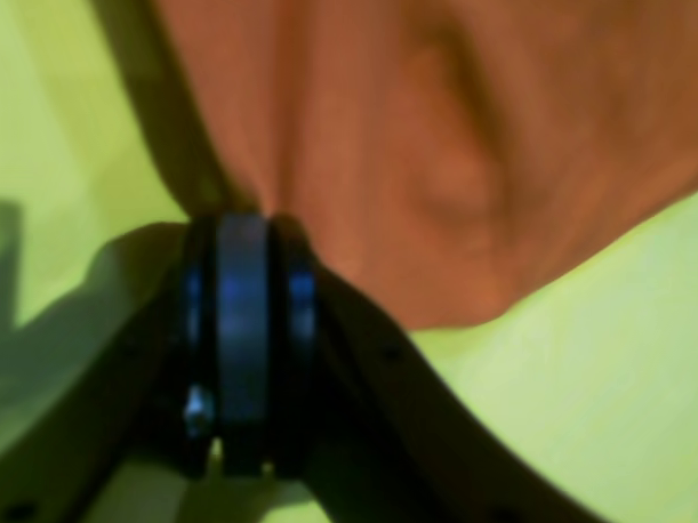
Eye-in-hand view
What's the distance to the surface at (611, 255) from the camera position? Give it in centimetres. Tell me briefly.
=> Estimated at 21.6 cm.
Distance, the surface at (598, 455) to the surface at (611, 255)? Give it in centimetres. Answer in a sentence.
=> I get 8.7 cm.
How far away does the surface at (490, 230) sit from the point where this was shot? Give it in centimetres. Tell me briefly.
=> Roughly 17.5 cm.
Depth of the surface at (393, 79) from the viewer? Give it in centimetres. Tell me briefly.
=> 14.7 cm from the camera.
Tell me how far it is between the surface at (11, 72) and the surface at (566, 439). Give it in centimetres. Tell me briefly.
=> About 21.6 cm apart.
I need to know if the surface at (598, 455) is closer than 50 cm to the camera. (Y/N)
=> Y
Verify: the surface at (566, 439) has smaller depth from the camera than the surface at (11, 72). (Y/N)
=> N
